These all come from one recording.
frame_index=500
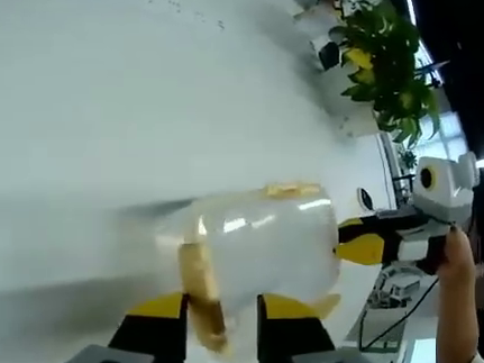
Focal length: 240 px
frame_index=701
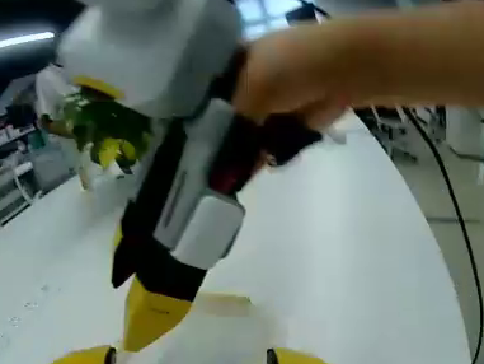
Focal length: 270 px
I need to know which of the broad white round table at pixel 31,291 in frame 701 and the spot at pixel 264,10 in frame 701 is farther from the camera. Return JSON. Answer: {"result": "spot at pixel 264,10 in frame 701"}
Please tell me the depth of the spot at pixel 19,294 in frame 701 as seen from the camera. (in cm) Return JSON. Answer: {"result_cm": 32.5}
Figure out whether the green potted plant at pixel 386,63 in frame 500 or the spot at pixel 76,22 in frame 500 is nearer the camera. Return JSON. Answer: {"result": "spot at pixel 76,22 in frame 500"}
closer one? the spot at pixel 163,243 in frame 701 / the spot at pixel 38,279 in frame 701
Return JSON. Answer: {"result": "spot at pixel 163,243 in frame 701"}
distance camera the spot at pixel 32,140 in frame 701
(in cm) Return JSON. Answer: {"result_cm": 307.2}
